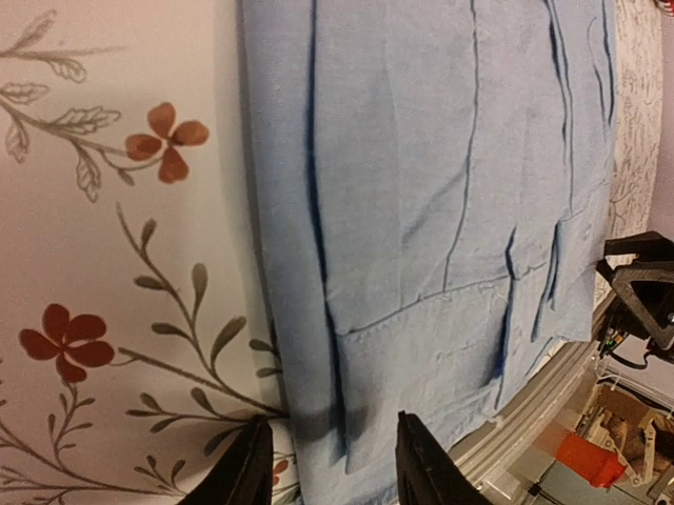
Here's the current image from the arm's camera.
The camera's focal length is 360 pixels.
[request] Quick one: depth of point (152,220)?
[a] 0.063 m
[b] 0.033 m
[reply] a
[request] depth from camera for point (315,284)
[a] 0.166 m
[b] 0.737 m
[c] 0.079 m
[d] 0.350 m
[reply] c
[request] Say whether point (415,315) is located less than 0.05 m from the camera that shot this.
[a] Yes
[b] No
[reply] b
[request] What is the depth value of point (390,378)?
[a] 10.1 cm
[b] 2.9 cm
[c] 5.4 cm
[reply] a
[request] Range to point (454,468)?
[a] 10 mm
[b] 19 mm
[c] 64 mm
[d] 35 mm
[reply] c
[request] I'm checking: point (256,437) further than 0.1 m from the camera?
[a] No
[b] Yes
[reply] a
